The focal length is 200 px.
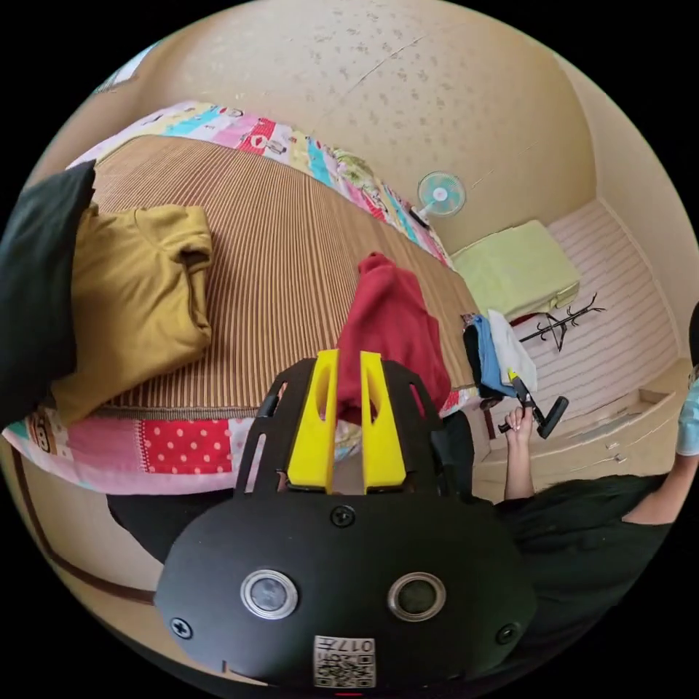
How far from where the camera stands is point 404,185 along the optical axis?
1356 mm

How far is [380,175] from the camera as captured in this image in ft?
4.112

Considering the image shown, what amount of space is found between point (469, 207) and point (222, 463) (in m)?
2.560

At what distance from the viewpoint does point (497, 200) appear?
1440 mm

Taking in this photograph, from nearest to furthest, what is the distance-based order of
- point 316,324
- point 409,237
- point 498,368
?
point 316,324 → point 498,368 → point 409,237

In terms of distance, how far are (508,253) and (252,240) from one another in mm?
2654

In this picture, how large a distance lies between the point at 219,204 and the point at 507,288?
100.61 inches

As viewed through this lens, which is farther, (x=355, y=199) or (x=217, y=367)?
(x=355, y=199)

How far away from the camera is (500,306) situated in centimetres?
188.9

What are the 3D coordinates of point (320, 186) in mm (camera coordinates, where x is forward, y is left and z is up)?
(649, 131, 678)

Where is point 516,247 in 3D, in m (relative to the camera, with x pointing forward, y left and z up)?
(1.725, -1.904, 1.249)

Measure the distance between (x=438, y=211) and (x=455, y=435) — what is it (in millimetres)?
1611

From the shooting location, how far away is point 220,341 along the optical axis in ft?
0.825

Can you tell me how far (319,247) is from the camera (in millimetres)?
479

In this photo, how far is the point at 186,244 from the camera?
0.192m

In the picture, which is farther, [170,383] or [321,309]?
[321,309]

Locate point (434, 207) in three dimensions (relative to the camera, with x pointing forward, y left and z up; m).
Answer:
(1.297, -0.647, 1.174)

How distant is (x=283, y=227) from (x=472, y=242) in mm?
2552

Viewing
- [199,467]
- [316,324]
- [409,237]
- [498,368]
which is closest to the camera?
[199,467]

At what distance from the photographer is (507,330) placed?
792 millimetres

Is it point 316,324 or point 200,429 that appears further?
point 316,324

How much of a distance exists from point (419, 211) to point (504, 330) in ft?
4.175

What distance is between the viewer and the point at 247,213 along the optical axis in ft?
1.199
